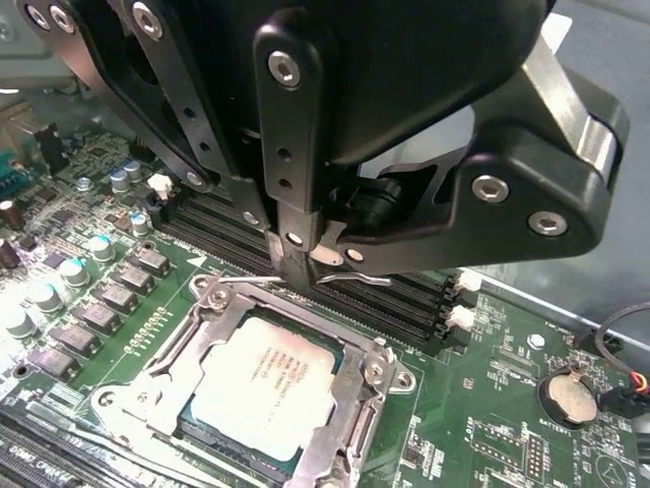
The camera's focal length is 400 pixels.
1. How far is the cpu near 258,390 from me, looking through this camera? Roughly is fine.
14cm
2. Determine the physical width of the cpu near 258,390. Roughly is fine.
5cm
